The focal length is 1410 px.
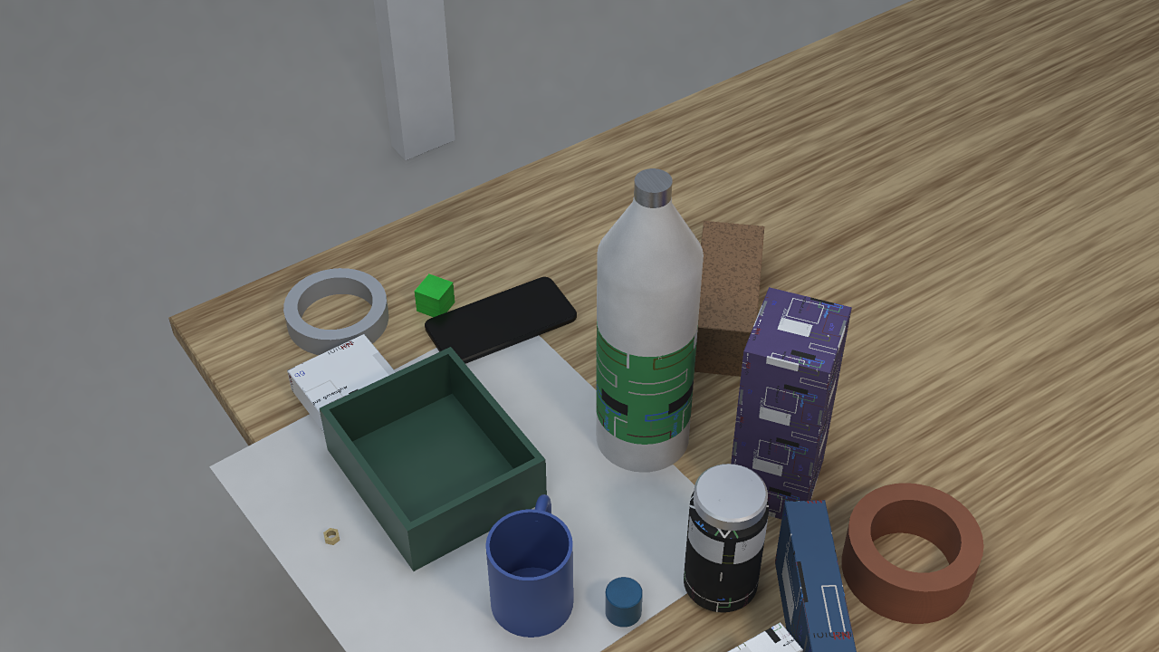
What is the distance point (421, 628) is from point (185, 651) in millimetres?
858

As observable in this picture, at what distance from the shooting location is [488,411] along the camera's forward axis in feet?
4.262

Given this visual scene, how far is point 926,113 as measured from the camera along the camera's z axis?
1689 millimetres

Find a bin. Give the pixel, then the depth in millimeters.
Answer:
(433, 456), 1315 millimeters

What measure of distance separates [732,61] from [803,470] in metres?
1.810

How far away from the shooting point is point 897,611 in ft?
3.882

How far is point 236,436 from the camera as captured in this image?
2.191m

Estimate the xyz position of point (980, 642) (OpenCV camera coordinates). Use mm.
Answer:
(334, 264, 1178)

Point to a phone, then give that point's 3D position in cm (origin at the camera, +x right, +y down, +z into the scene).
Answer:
(502,320), at (-7.9, -0.6, 143.4)

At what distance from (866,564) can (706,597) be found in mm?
135

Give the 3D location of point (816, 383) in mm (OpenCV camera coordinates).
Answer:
(190, 46, 1133)

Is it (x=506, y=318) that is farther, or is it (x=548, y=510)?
(x=506, y=318)

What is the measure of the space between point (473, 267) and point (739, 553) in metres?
0.505

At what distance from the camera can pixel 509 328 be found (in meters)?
1.425

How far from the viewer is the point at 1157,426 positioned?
1344 millimetres

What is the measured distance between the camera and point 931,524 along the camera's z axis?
4.054 feet

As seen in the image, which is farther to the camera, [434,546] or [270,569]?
[270,569]

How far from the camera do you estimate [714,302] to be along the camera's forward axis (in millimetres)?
1373

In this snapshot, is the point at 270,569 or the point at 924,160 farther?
the point at 270,569
